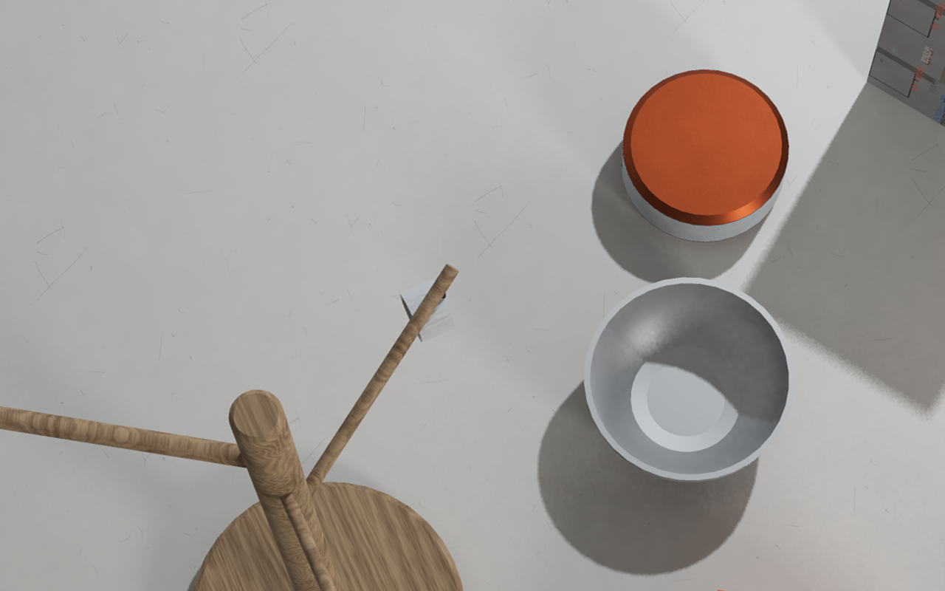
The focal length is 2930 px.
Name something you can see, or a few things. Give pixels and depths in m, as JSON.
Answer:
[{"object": "cap", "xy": [436, 318], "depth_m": 1.237}]

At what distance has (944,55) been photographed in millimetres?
1452

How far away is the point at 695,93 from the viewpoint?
150.0cm

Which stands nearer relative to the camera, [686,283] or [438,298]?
[438,298]

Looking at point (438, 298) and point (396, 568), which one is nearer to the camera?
point (438, 298)

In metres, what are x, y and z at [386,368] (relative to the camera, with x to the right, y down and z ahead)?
(-0.036, 0.030, 1.225)

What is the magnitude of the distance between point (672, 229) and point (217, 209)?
0.237m

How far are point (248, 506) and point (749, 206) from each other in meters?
0.295

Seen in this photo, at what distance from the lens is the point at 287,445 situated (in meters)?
1.109

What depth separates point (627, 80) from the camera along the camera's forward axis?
5.055 ft

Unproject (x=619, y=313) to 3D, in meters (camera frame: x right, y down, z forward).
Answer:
(0.073, 0.009, 1.461)

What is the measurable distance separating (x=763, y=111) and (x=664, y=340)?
0.128m

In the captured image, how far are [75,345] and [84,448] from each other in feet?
0.181

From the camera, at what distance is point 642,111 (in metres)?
1.498

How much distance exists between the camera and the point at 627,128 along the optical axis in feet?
4.915

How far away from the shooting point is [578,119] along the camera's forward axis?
5.036ft

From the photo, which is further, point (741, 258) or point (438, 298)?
point (741, 258)

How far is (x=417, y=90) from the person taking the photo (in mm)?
1542
